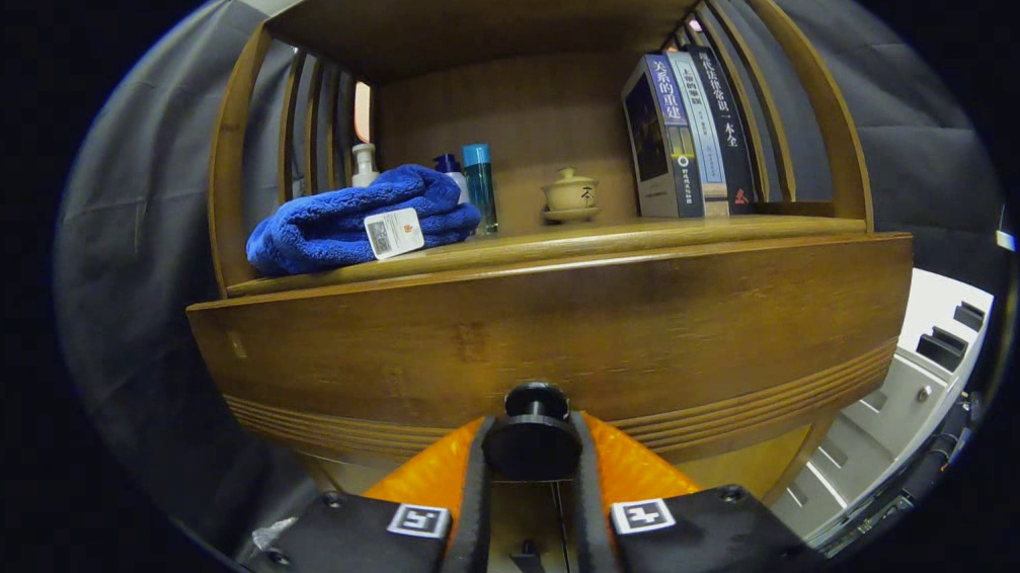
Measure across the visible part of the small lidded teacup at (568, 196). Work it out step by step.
Actual size ~ 7.5 cm
Opposite edges: (545, 196), (596, 196)
Size in pixels = 596 - 545 = 51 px
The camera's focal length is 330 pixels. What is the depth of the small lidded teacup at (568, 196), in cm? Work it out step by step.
Distance = focal length * actual size / size in pixels = 330 * 7.5 / 51 = 48.5 cm
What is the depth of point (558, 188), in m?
0.460
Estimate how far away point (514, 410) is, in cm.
14.5
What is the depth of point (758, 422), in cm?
14.7
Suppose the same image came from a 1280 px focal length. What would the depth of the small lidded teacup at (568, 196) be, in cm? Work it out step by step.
Distance = focal length * actual size / size in pixels = 1280 * 7.5 / 51 = 188.2 cm
